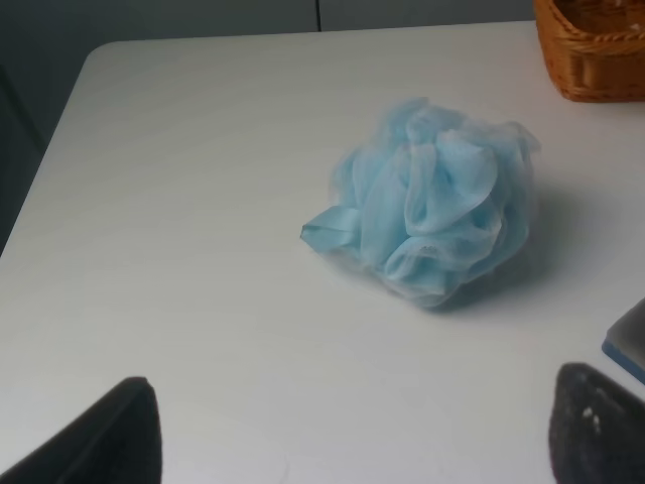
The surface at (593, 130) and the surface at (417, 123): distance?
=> 0.223 m.
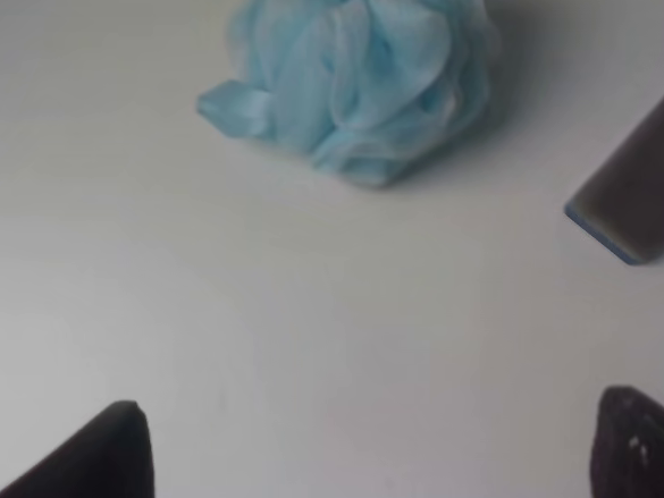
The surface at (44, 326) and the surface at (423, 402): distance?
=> 0.215 m.
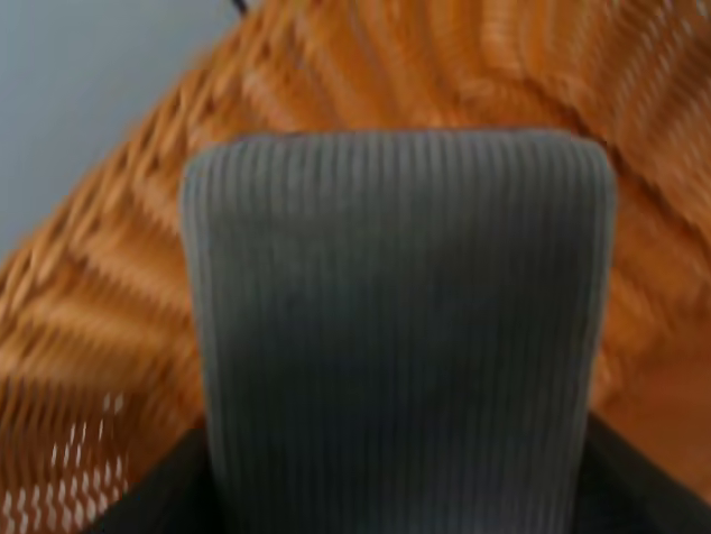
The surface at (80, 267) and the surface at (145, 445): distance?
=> 0.093 m.
